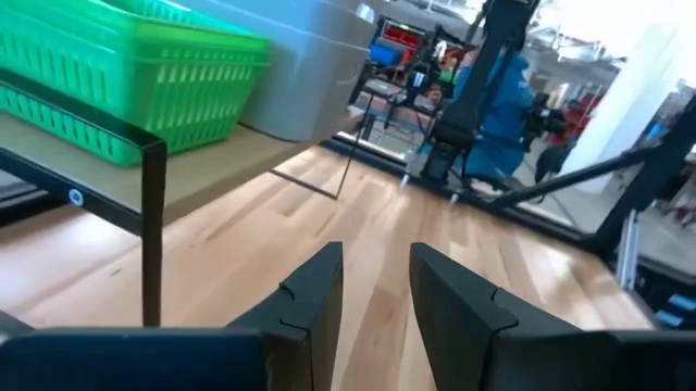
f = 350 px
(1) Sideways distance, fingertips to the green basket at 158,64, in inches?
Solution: 3.6 inches to the left
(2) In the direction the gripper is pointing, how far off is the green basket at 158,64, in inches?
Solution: 2.3 inches
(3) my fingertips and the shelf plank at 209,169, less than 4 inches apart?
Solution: no
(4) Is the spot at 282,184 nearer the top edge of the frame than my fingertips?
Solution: yes
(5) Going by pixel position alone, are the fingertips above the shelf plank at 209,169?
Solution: no
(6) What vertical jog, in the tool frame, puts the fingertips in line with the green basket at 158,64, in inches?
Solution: 2.3 inches up
